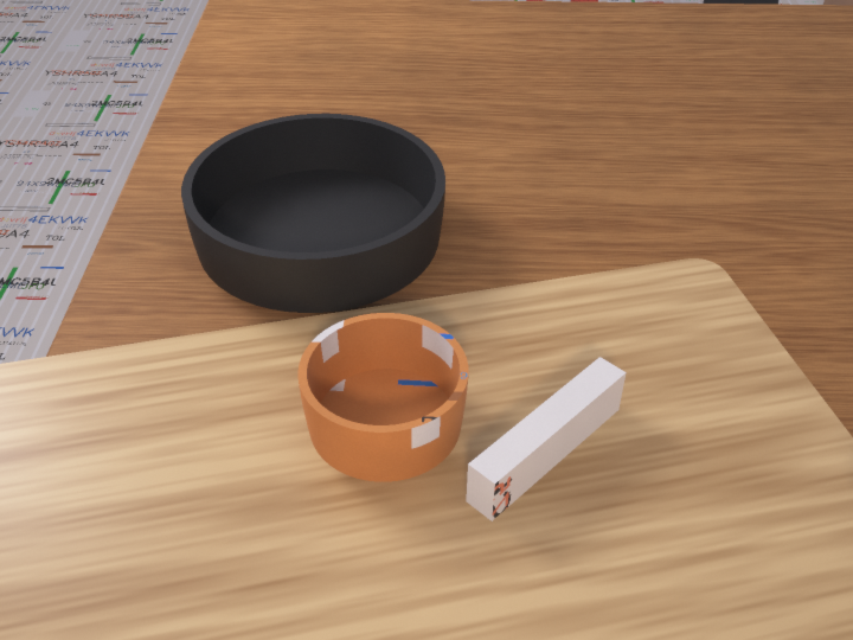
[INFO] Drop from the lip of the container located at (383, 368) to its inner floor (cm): 2.3
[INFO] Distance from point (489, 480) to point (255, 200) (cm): 19.5
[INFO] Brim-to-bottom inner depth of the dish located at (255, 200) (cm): 2.6
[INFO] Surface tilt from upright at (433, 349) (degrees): 3
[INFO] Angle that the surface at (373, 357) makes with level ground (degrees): 85
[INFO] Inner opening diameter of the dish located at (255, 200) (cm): 9.9
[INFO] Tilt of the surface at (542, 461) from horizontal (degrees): 90
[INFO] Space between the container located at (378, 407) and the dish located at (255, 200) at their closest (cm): 3.2
